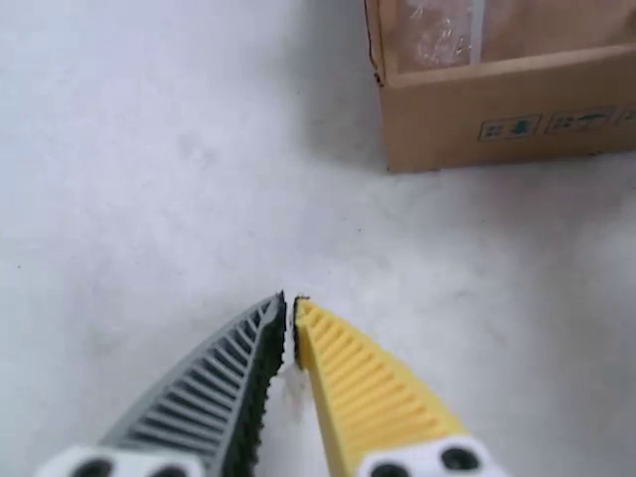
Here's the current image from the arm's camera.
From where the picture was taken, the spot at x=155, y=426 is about 0.084 metres away.
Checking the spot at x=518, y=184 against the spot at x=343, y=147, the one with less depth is the spot at x=518, y=184.
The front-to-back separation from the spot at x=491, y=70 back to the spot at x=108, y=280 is 0.079 metres.
